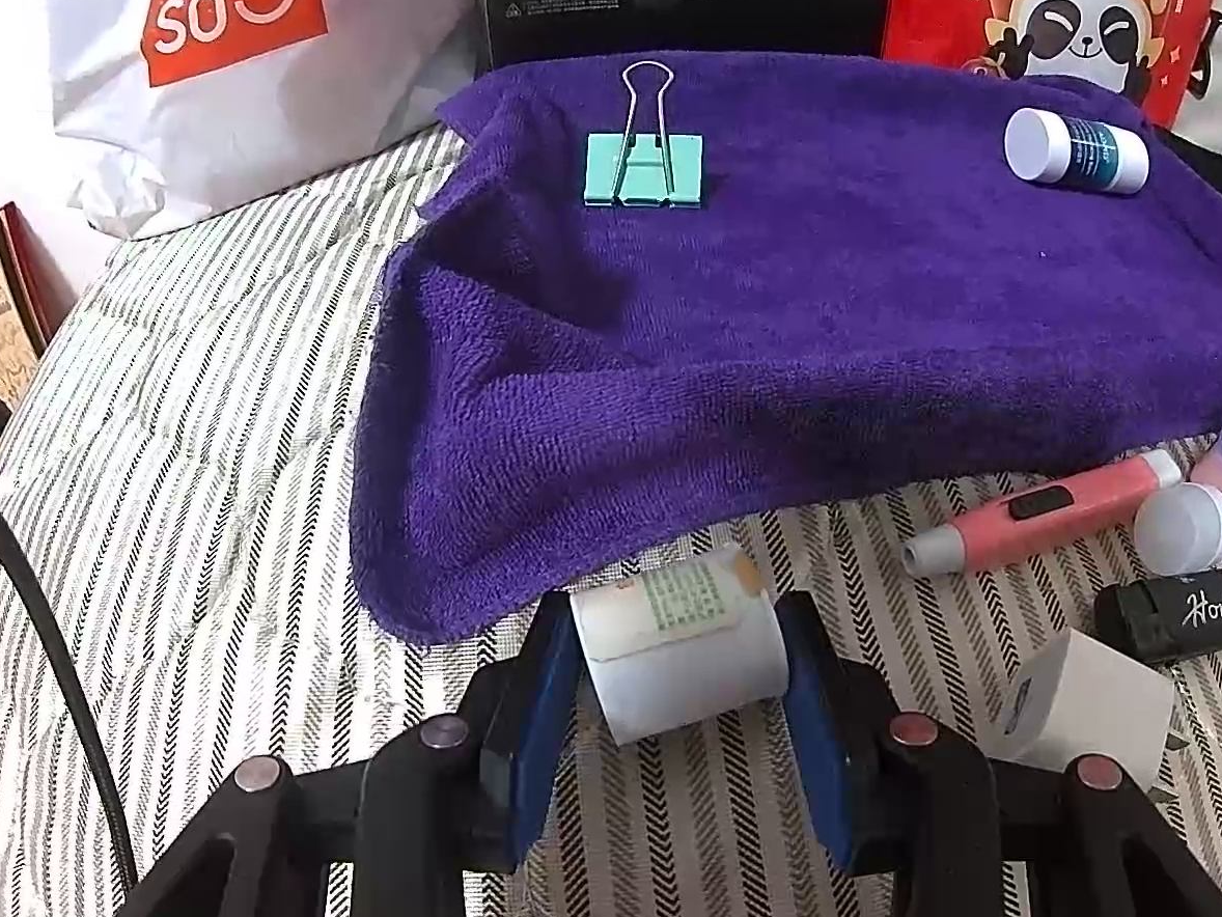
Q1. Quick check: the white labelled bottle at (679, 650) wider than 6 cm? Reply YES or NO.
A1. NO.

Q2. How far is the purple towel at (842, 308) from me, looking through this camera in cm?
A2. 18.0 cm.

